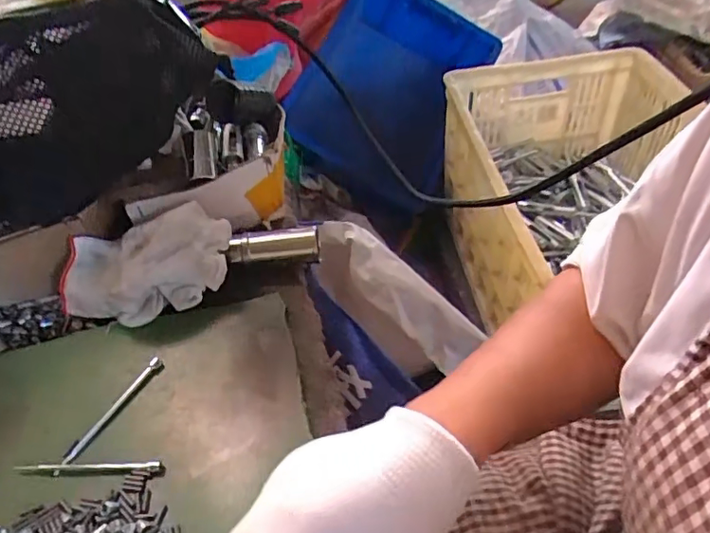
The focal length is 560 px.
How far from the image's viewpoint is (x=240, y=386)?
1.193ft

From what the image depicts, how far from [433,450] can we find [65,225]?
30.4 cm

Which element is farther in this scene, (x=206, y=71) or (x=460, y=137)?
(x=460, y=137)

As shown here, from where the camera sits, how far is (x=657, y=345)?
272 mm

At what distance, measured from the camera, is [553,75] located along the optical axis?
0.896m

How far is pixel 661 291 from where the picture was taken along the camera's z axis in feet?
0.979

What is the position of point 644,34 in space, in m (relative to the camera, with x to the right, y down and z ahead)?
(0.626, -0.502, 1.234)

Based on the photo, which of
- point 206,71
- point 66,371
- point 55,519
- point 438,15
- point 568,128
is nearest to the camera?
point 55,519

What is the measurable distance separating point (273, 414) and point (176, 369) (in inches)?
3.00

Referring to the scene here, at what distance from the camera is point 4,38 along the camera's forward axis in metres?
0.382

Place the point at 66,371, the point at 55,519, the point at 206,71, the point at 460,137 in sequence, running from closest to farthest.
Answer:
the point at 55,519 < the point at 66,371 < the point at 206,71 < the point at 460,137

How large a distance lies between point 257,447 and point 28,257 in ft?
0.725

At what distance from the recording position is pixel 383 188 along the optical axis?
96.7 centimetres

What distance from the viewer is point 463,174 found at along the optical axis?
83.8cm

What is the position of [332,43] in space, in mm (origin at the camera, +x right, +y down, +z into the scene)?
(-44, -426, 1070)

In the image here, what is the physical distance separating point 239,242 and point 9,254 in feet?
0.532

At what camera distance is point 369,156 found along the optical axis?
3.019ft

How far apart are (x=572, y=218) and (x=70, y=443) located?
0.778 m

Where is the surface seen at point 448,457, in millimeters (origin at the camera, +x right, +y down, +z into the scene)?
(42, 86, 255)

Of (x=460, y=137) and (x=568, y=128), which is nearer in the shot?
(x=460, y=137)

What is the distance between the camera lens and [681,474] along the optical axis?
23.4cm

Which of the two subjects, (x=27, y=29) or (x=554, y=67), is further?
(x=554, y=67)

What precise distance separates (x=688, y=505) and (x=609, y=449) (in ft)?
0.862
